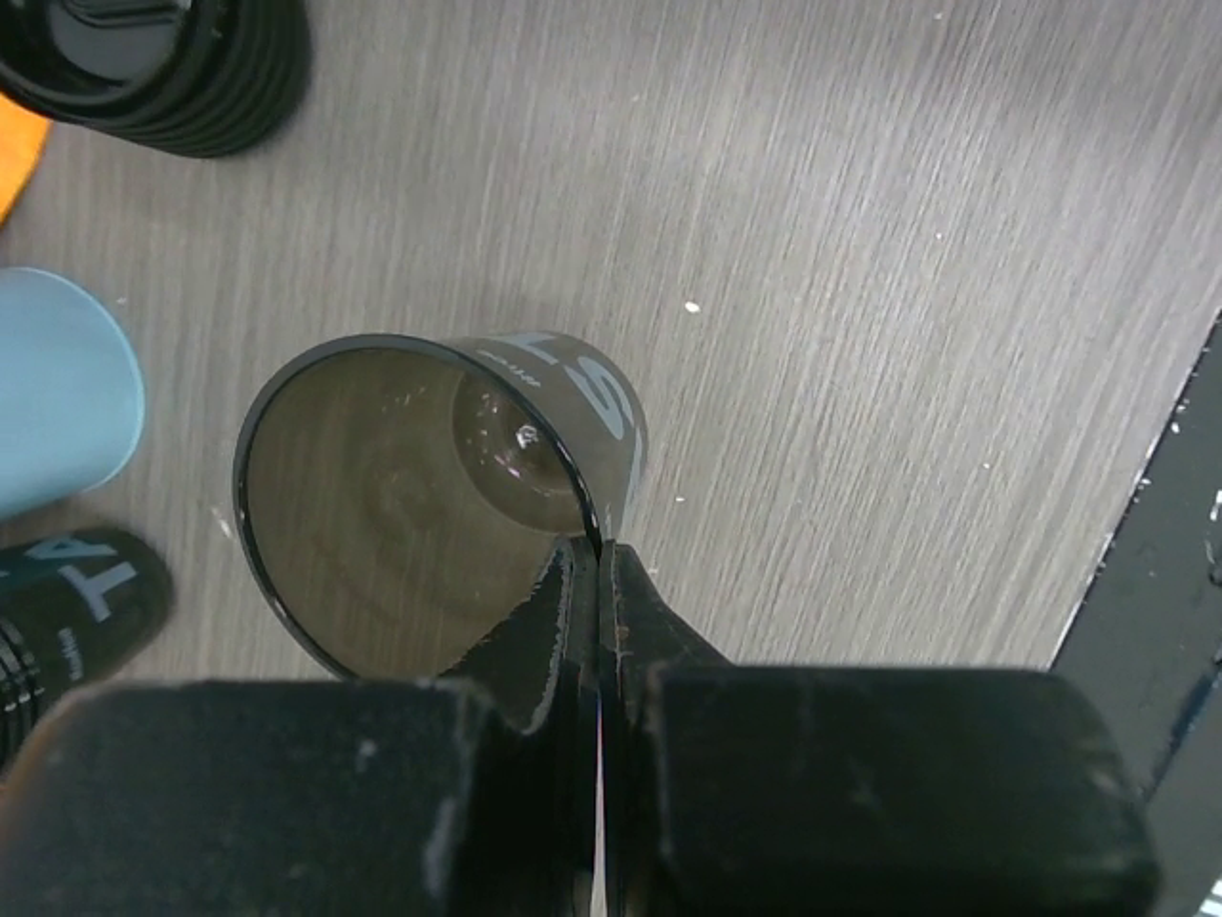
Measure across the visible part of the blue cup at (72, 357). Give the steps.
Physical size ≈ 9.2 cm
Opposite edges: (72, 283), (72, 491)
Apparent size = 491 - 283 = 208 px
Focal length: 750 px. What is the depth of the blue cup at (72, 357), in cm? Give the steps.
Distance from the camera = focal length · physical size / apparent size = 750 · 9.2 / 208 = 33.2 cm
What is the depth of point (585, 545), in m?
0.138
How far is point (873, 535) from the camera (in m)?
0.315
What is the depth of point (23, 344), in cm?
29.0
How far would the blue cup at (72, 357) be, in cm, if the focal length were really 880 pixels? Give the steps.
Distance from the camera = focal length · physical size / apparent size = 880 · 9.2 / 208 = 38.9 cm
